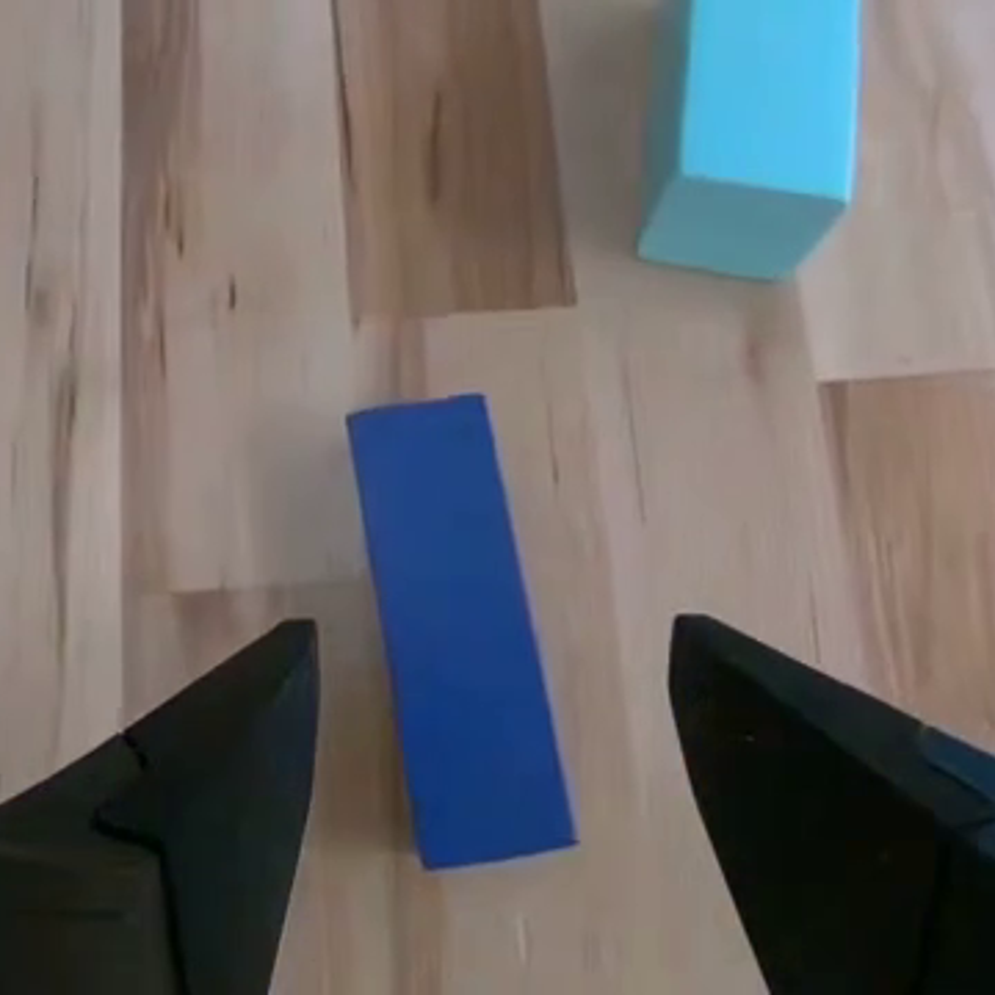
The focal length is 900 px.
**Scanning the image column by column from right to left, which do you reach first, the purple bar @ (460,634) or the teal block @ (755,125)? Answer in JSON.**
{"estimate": "the teal block"}

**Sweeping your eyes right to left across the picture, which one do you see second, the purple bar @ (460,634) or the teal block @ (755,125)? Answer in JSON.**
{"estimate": "the purple bar"}

